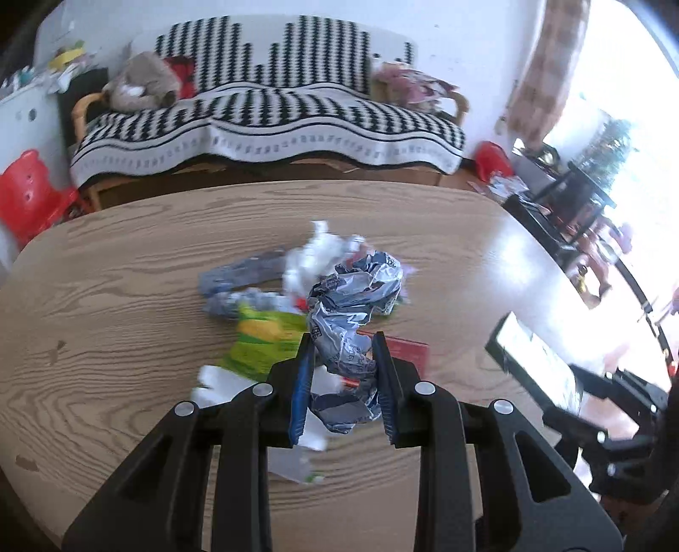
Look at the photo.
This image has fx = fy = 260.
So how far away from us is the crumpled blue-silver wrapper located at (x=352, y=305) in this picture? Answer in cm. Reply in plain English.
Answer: Its depth is about 11.6 cm.
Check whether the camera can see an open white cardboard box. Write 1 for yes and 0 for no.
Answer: 0
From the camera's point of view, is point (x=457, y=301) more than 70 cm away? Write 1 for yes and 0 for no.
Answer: 0
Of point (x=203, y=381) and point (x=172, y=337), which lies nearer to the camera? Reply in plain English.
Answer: Pretty sure it's point (x=203, y=381).
